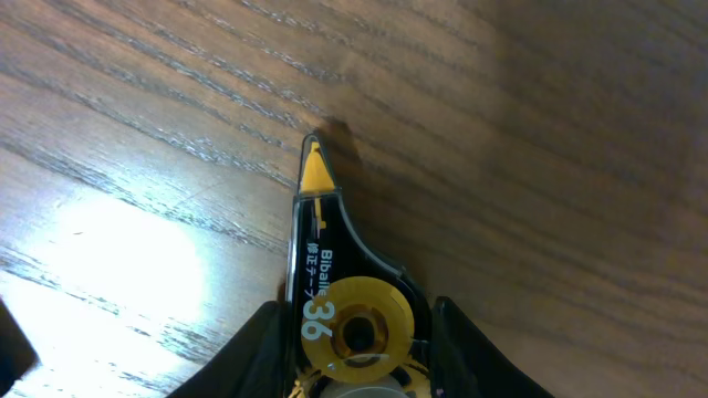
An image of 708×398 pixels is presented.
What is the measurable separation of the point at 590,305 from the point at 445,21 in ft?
0.307

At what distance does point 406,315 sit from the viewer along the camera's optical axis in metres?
0.084

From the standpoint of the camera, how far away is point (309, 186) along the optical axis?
0.086 m

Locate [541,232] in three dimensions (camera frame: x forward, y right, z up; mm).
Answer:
(102, 55, -10)

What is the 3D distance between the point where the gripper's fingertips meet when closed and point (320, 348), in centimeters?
1.4

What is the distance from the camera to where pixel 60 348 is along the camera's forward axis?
0.096 metres

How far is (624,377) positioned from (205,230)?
0.137 meters

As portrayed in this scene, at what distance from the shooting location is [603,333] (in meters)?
0.111

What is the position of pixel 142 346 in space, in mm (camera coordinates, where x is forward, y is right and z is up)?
(98, -57, -41)

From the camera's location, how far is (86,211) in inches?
3.54

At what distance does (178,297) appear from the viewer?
0.316ft

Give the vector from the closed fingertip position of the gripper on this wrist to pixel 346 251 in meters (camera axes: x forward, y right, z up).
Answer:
(-0.010, -0.001, 0.022)

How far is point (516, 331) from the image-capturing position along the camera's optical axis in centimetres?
10.8

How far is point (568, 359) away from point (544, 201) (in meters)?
0.053

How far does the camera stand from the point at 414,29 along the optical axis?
89mm

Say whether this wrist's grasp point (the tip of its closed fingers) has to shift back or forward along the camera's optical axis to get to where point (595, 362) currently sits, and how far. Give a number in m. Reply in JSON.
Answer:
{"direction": "forward", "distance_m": 0.018}

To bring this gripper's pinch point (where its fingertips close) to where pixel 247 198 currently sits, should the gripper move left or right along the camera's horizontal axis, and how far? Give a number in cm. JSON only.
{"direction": "left", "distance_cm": 2.7}

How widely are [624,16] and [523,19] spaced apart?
0.028m

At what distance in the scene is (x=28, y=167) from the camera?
8.7cm

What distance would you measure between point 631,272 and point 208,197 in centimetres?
12.4

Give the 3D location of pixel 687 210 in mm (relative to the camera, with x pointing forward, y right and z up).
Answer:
(105, 100, -4)
